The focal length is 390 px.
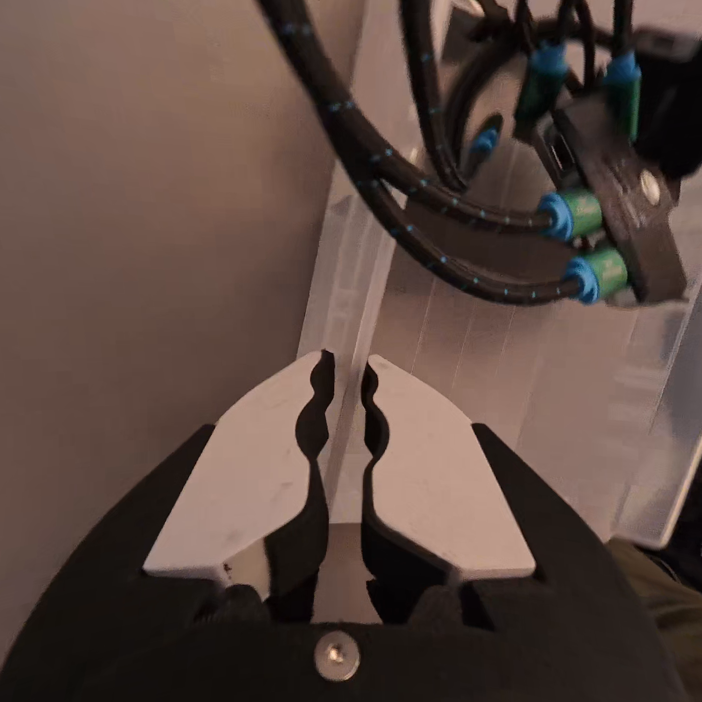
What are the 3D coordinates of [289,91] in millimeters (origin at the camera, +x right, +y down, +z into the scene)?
(-29, -121, 195)

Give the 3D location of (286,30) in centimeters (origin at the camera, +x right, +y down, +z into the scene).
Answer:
(-1.3, -6.3, 8.3)

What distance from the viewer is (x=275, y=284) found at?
0.20 meters

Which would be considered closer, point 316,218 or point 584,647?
point 584,647

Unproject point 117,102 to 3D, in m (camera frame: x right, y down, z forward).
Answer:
(-0.096, -0.101, 0.169)

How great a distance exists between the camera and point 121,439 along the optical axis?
0.18 metres

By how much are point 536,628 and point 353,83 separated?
0.23 m

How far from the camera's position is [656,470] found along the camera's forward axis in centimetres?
24.3

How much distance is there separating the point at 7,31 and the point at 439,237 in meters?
0.20

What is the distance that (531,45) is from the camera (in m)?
0.18

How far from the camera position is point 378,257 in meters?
0.14

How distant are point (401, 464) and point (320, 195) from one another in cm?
16.6

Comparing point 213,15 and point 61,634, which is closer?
point 61,634

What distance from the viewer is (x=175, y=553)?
6.3 centimetres

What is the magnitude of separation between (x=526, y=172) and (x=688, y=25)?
14.1 centimetres

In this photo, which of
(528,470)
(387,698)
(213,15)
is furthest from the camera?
(213,15)

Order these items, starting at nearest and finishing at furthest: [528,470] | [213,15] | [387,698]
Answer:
[387,698]
[528,470]
[213,15]

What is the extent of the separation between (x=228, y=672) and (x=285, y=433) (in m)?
0.05

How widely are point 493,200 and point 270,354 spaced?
0.16 metres

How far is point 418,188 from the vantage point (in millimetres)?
103

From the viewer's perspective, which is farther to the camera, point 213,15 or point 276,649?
point 213,15

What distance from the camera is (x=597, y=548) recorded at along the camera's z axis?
0.06 m

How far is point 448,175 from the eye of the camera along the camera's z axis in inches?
4.89
